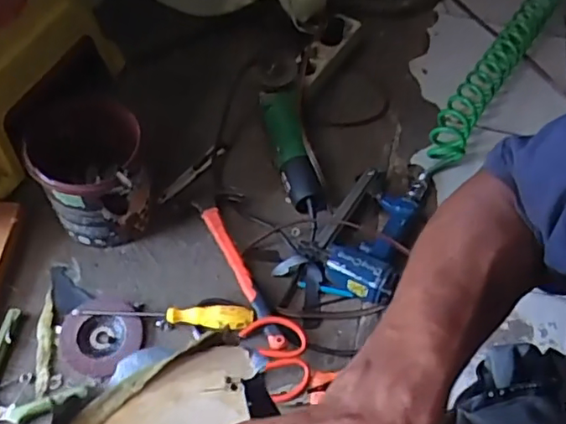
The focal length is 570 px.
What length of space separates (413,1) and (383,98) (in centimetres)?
30.0

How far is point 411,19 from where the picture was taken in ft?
3.736

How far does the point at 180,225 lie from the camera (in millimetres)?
819

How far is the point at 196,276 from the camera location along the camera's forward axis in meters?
0.780

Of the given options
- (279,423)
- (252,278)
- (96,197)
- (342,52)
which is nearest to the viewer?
(279,423)

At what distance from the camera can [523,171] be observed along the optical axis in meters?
0.369

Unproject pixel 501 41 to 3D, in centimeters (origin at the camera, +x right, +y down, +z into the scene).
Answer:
(39.7, -31.1, 102.7)

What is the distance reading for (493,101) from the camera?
0.986 metres

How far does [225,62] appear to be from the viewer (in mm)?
1160

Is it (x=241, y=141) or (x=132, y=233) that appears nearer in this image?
(x=132, y=233)

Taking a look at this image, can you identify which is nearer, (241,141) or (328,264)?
(328,264)

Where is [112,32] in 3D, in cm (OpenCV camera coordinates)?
(-33.3, -35.2, 113.8)

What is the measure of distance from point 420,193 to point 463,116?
0.178 m

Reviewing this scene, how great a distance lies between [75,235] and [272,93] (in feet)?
1.163

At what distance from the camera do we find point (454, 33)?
112.1 centimetres

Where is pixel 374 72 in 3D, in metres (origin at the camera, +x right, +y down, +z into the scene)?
(0.163, -0.249, 1.013)

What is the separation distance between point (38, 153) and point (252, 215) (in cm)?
30.2

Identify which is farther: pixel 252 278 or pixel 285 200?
pixel 285 200

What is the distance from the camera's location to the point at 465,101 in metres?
0.951

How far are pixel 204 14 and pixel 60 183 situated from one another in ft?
1.688

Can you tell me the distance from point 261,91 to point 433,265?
1.971 feet

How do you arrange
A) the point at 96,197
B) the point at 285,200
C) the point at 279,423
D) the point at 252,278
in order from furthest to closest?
the point at 285,200, the point at 252,278, the point at 96,197, the point at 279,423

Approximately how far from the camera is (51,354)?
0.703m
